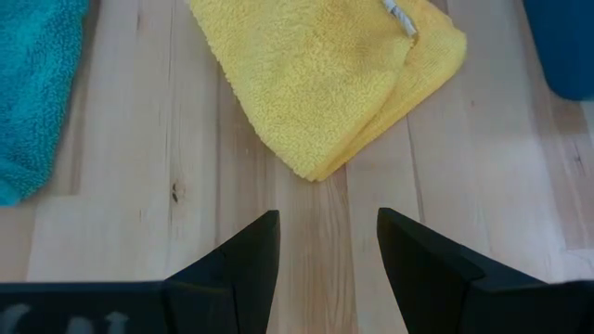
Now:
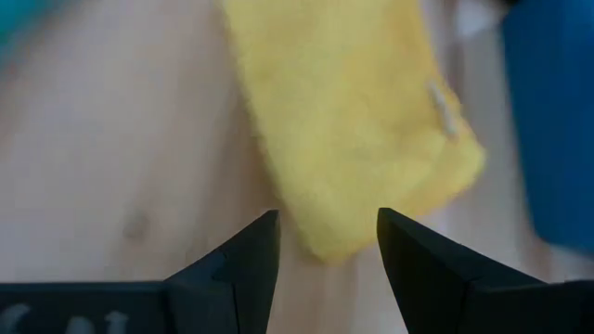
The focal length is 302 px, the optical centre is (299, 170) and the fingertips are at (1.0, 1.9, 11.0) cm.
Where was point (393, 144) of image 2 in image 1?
[353, 67]
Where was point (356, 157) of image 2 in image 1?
[320, 87]
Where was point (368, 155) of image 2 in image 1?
[330, 86]
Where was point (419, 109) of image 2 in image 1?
[374, 22]
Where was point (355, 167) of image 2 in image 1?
[320, 97]
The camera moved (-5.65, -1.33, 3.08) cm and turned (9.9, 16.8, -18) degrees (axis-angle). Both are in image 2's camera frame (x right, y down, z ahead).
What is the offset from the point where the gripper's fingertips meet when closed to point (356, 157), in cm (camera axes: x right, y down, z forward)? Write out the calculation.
In image 1: (320, 87)
Lens distortion: small
Corrected for the turn = (320, 87) rotated by (-9.9, -16.8, 18) degrees = (249, 136)
Parallax in x = 249 − 356 = -107 px
Pixels from centre = 249 − 299 = -50 px
Depth = (focal length × move right − pixels from centre × move ahead) / parallax = (302 × (-5.65) − (-50) × 3.08) / (-107) = (-1706.3 − (-154)) / (-107) = -1552.3 / (-107) = 14.5 cm
Right of the camera = (x − centre x) × depth / focal length = (356 − 299) × 14.5 / 302 = 2.7 cm
Down from the camera = (y − centre y) × depth / focal length = (157 − 170) × 14.5 / 302 = -0.6 cm
From the fingertips = (right, down, depth) − fingertips = (2.7, -0.6, 14.5) − (1.0, 1.9, 11.0) = (1.7, -2.5, 3.5) cm
Is that point where the fingertips would close? no
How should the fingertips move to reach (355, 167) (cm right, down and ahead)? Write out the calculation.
In image 1: (320, 97)
Lens distortion: small
Corrected for the turn = (320, 97) rotated by (-9.9, -16.8, 18) degrees = (246, 145)
Parallax in x = 246 − 355 = -109 px
Pixels from centre = 246 − 299 = -53 px
Depth = (focal length × move right − pixels from centre × move ahead) / parallax = (302 × (-5.65) − (-53) × 3.08) / (-109) = (-1706.3 − (-163.24)) / (-109) = -1543.06 / (-109) = 14.2 cm
Right of the camera = (x − centre x) × depth / focal length = (355 − 299) × 14.2 / 302 = 2.6 cm
Down from the camera = (y − centre y) × depth / focal length = (167 − 170) × 14.2 / 302 = -0.1 cm
From the fingertips = (right, down, depth) − fingertips = (2.6, -0.1, 14.2) − (1.0, 1.9, 11.0) = (1.6, -2.0, 3.2) cm
Is that point where the fingertips would close? no
